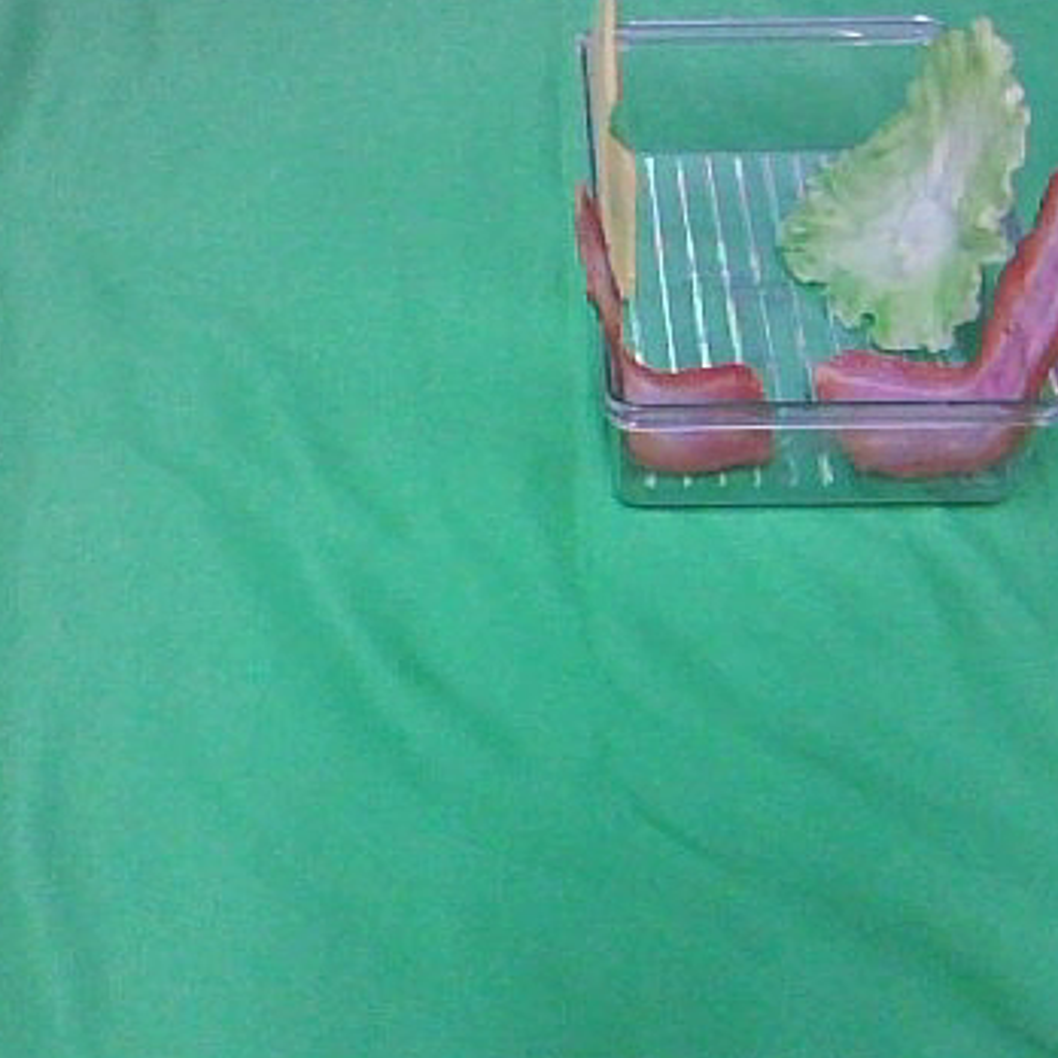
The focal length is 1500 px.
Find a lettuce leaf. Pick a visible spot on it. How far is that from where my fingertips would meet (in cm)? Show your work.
Where the fingertips would meet: pixel (507, 890), depth ≈ 12.1 cm
Lettuce leaf: pixel (895, 229), depth ≈ 52.6 cm
Ahead = object depth - fingertip depth = 52.6 - 12.1 = 40.5 cm
Right of the fingertips ≈ 13.5 cm
Down from the fingertips ≈ -12.5 cm
Distance = √(ahead² + right² + down²) = √(40.5² + 13.5² + (-12.5)²) = 44.5 cm
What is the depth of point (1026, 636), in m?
0.432
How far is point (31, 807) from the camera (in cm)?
39.5
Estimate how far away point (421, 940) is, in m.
0.373
